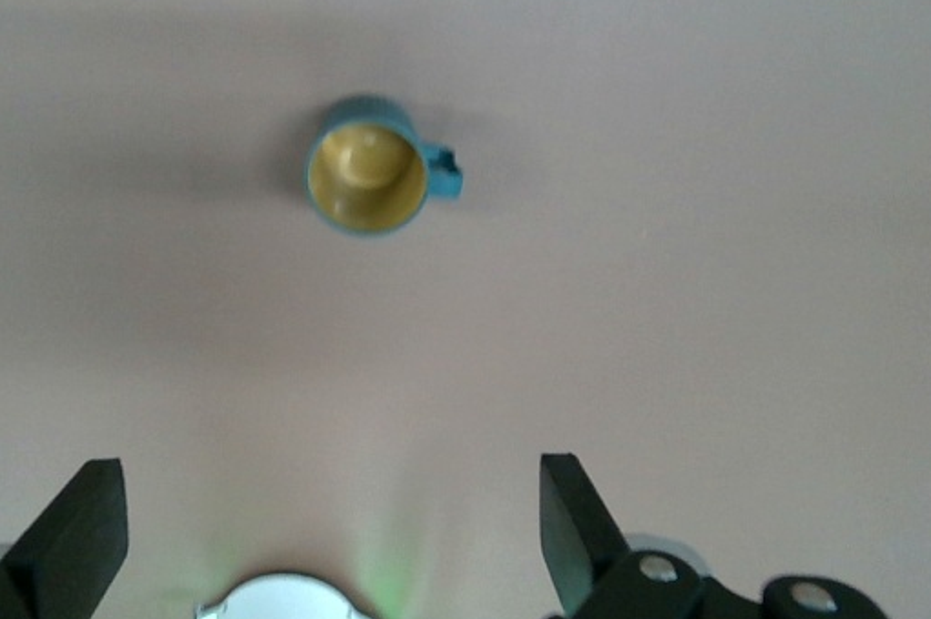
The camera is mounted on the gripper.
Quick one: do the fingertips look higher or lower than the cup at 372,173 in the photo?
Lower.
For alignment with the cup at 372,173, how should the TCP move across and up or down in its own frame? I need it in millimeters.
9 to the right / 44 up
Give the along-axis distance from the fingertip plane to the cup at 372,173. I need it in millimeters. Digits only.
395
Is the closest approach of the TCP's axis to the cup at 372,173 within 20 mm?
Nope.
